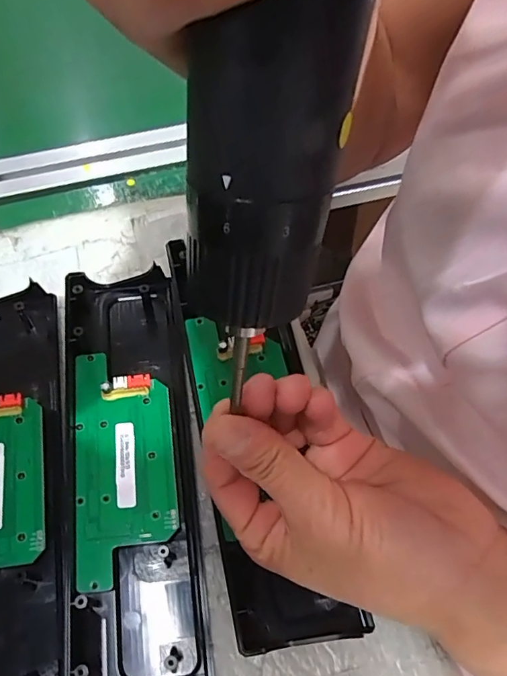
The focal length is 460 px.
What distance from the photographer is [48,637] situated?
188mm

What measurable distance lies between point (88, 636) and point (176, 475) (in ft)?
0.307

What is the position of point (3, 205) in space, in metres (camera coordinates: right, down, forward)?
(-0.194, -0.094, 0.363)

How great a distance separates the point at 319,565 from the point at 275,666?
0.092 metres

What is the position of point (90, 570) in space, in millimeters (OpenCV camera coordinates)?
(-84, 118, 203)

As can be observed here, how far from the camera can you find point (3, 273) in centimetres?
31.4

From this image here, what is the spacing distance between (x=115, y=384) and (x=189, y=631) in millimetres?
141

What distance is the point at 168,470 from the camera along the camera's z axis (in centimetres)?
24.0

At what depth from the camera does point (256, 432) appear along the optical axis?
0.502 feet

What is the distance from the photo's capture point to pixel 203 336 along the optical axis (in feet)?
0.956

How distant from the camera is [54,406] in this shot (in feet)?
0.831

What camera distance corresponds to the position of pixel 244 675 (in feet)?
0.634

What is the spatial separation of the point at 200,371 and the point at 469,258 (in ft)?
0.488

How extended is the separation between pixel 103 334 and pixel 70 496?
106 millimetres

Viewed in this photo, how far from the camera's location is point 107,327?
0.291m

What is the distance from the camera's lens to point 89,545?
210 mm

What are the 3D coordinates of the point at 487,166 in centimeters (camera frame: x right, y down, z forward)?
(7.1, -4.8, 17.8)
